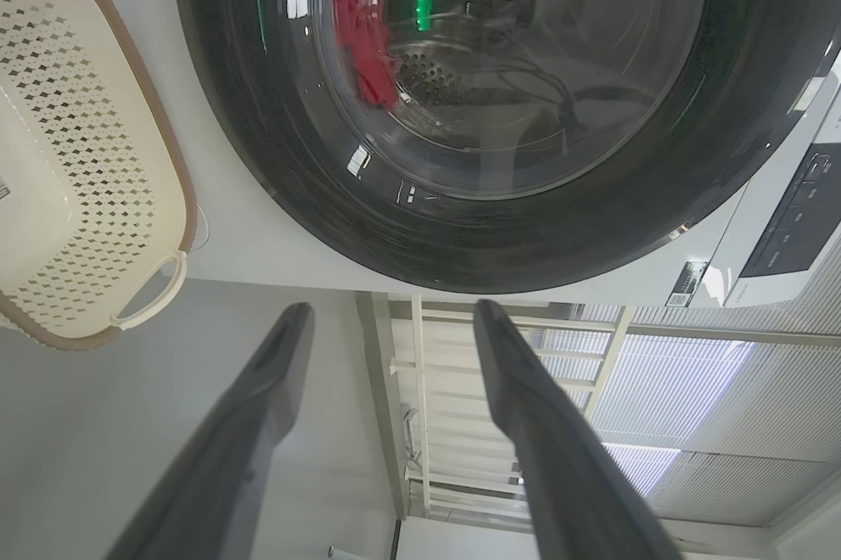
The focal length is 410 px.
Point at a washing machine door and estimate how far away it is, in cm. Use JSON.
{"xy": [256, 161], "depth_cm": 38.8}
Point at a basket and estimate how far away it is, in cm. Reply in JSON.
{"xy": [103, 60], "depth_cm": 37.5}
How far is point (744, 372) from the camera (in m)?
1.856
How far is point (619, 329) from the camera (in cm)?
156.4
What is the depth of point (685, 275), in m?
0.451
